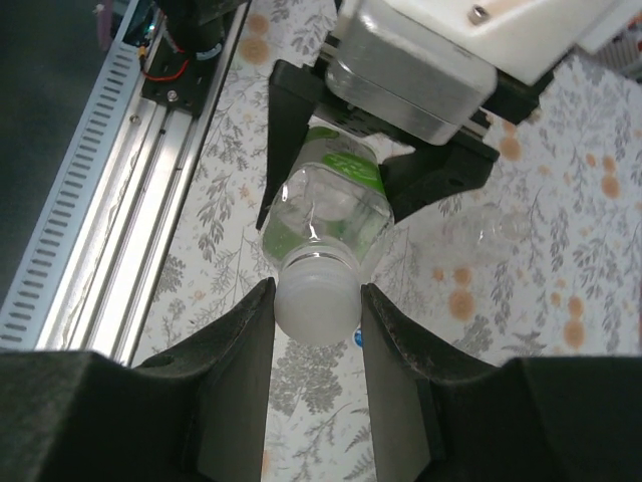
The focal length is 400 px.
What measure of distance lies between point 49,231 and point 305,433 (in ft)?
1.160

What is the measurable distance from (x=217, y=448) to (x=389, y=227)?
0.477ft

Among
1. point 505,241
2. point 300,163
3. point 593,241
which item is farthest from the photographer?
point 593,241

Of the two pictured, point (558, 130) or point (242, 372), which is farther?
point (558, 130)

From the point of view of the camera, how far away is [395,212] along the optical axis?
0.699ft

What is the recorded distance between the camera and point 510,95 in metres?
0.109

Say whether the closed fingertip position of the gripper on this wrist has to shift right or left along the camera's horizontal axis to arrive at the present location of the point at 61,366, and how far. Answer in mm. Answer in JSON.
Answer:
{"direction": "left", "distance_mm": 21}

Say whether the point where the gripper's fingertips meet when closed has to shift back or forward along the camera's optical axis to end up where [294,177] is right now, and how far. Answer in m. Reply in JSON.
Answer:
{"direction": "forward", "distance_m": 0.032}

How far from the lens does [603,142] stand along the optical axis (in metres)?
0.670

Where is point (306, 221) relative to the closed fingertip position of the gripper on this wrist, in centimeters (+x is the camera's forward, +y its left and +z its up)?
(2.8, 0.6, 2.7)

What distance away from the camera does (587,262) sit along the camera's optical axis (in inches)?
24.03

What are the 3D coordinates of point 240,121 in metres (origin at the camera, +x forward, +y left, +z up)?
(0.493, 0.103, 0.148)

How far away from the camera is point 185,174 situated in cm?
46.2

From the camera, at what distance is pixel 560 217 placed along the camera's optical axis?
612 mm

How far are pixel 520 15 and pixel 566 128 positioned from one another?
0.674 metres

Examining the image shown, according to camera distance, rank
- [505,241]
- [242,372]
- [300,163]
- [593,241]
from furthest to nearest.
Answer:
[593,241] → [505,241] → [300,163] → [242,372]

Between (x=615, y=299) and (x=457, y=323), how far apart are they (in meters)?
0.292

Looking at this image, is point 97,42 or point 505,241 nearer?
point 97,42

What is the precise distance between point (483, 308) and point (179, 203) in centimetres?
41.9

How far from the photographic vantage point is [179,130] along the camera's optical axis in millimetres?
470

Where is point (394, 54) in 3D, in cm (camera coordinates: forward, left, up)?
(9.9, -1.8, 4.7)

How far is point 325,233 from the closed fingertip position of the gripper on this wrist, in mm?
35

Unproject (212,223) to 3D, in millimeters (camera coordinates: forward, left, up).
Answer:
(460, 129, 19)

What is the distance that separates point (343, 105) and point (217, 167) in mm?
311

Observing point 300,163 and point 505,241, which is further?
point 505,241

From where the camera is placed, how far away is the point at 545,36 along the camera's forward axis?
0.096 meters

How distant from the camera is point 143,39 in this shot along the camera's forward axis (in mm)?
477
